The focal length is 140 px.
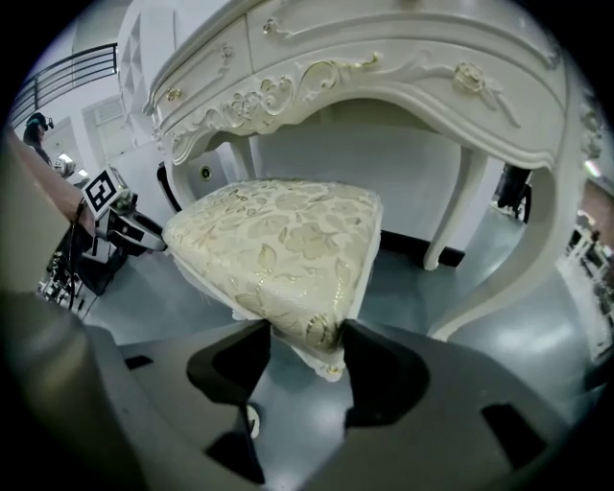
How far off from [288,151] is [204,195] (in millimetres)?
467

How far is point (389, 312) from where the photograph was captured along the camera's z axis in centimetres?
46.3

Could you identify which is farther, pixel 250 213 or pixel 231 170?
pixel 231 170

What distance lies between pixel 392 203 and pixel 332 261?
0.577 metres

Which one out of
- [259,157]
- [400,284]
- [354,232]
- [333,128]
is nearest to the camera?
[354,232]

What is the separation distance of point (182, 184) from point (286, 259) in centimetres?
57.0

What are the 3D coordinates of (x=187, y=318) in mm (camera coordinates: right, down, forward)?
(-541, 318, 492)

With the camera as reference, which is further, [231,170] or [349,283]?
[231,170]

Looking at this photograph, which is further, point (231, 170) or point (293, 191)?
point (231, 170)

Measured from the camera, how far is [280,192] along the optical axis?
0.161 m

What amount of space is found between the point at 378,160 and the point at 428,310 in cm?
59.6

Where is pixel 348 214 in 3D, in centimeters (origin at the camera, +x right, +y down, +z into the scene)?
(3.8, -3.2, 13.5)

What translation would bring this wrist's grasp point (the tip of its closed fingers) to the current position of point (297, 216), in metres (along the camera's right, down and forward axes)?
(-0.003, -0.082, 0.023)

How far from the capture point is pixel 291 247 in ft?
0.357

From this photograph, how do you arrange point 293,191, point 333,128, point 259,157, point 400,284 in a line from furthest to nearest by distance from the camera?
point 259,157 > point 400,284 > point 333,128 > point 293,191

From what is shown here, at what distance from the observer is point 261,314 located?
9.1 cm

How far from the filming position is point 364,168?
50.3 centimetres

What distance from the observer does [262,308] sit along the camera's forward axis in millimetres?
91

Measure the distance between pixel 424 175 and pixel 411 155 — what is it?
86 mm

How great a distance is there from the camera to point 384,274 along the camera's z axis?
57.6 centimetres

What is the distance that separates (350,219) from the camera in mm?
131

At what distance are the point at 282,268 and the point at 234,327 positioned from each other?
48mm

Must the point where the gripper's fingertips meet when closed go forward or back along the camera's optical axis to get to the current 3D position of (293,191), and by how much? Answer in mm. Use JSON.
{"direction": "forward", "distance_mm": 53}

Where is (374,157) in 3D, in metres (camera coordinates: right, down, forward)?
(0.242, -0.333, 0.459)

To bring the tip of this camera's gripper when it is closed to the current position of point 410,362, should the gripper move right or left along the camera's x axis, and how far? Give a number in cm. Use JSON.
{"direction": "right", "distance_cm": 4.3}

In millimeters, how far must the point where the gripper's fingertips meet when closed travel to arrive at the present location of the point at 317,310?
32

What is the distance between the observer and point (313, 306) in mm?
83
